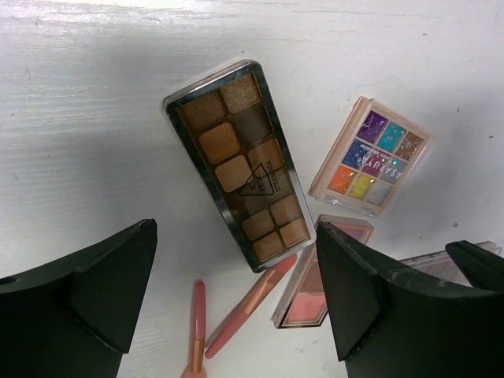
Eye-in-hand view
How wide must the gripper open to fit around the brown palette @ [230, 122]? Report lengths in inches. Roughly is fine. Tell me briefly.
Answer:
The brown palette @ [230, 122] measures 2 inches across.
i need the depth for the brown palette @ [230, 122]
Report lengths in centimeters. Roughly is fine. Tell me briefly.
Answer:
Measured from the camera, the brown palette @ [230, 122] is 16 centimeters away.
